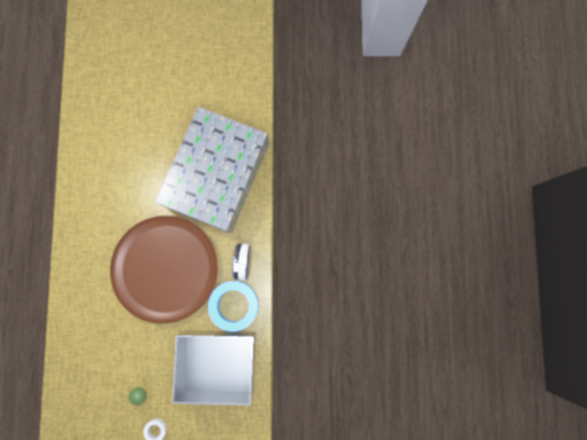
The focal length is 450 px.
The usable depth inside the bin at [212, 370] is 9.7 cm.
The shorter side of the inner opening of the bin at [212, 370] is 13.7 cm.
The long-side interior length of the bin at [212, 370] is 16.2 cm.
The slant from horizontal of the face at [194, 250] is 0 deg.
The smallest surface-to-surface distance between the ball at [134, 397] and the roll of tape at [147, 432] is 4.5 cm.
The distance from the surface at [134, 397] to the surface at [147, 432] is 9.0 cm.
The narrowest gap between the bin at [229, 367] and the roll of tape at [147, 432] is 8.0 cm.
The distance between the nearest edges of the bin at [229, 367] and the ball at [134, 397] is 8.1 cm.
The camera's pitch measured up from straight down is 7 deg.
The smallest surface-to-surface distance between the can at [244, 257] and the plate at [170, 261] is 4.0 cm.
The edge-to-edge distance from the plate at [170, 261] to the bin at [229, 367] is 2.6 cm.
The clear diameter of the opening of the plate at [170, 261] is 25.6 cm.
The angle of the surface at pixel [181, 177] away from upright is 90 deg.
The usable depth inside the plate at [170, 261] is 1.5 cm.
